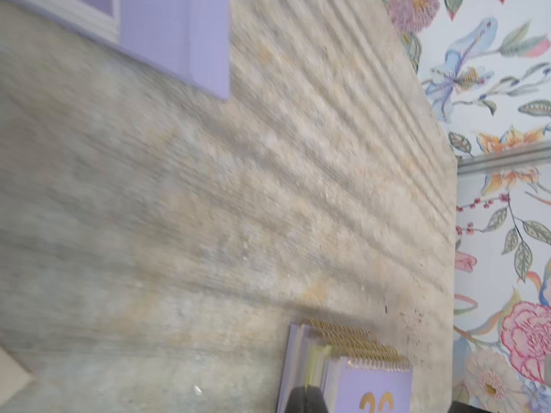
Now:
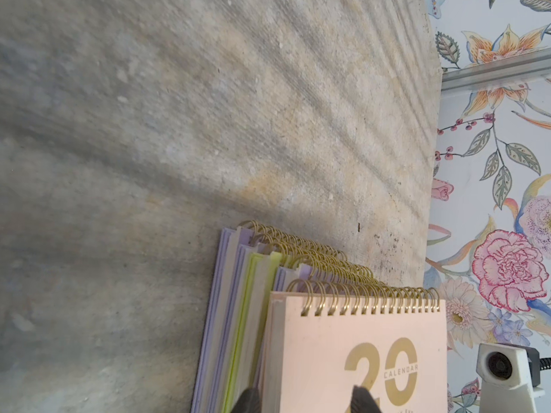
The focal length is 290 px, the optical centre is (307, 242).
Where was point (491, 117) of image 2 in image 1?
[506, 197]
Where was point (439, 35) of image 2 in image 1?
[451, 133]
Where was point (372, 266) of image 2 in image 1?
[399, 341]
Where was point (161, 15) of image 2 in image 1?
[264, 206]
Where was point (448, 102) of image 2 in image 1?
[465, 184]
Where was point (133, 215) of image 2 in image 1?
[246, 323]
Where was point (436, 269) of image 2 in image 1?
[466, 339]
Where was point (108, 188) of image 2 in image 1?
[236, 309]
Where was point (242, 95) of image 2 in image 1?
[304, 235]
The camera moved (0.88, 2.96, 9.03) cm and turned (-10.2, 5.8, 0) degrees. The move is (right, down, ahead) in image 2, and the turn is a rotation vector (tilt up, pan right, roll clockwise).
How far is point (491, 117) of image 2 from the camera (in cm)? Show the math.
In image 1: (506, 197)
Lens distortion: small, but non-square pixels can throw off triangulation
Depth by eye ≈ 67.4 cm
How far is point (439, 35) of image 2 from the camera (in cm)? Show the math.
In image 1: (451, 133)
Lens distortion: small, but non-square pixels can throw off triangulation
Depth by eye ≈ 61.4 cm
